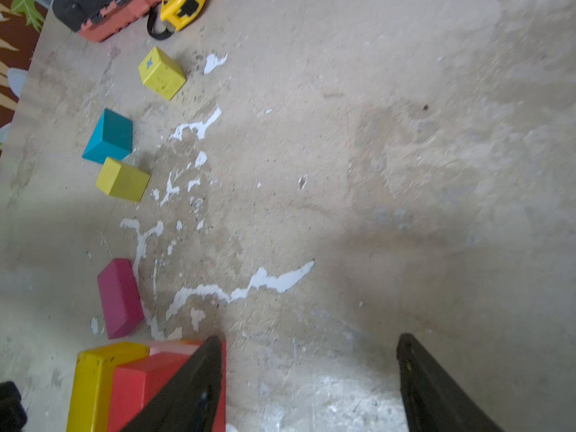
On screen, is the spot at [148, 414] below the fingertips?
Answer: Yes.
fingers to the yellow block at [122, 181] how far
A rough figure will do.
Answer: Measured from the fingertips, the yellow block at [122, 181] is 9 inches away.
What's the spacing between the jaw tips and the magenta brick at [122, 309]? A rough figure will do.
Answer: Right now, the magenta brick at [122, 309] is 8 inches from the gripper tips.
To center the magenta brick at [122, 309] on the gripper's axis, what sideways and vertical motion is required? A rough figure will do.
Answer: To line the gripper up with the magenta brick at [122, 309] in its own frame, it should move 6 inches left and 3 inches down.
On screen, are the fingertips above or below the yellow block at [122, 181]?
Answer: In the picture, the fingertips are below the yellow block at [122, 181].
